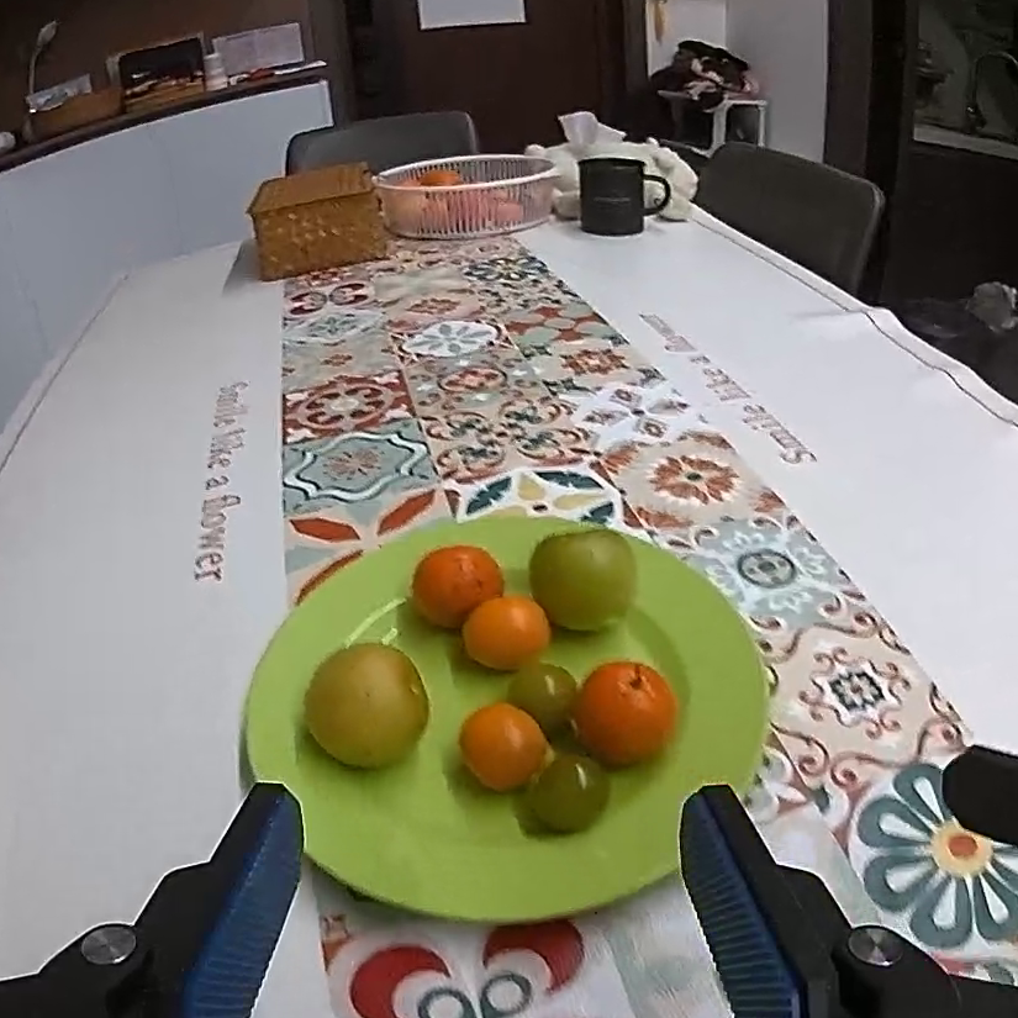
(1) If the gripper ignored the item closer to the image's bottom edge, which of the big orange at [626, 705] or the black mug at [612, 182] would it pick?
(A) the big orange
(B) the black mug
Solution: B
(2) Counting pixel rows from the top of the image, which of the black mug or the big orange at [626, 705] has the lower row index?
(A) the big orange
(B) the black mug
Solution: B
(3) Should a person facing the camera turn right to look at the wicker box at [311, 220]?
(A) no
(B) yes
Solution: B
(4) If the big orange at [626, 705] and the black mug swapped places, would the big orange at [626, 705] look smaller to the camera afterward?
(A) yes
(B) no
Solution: A
